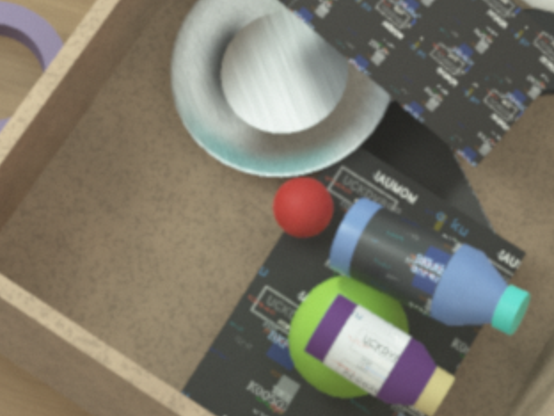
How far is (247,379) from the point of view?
1.275 m

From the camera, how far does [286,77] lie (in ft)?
4.423

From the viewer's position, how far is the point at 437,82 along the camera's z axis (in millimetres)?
1260

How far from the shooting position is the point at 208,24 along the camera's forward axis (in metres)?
1.357

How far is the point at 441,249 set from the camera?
119.1cm

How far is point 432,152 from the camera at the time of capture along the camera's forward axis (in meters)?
1.359

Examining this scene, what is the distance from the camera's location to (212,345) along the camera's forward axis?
1277mm

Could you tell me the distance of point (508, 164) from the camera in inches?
54.12
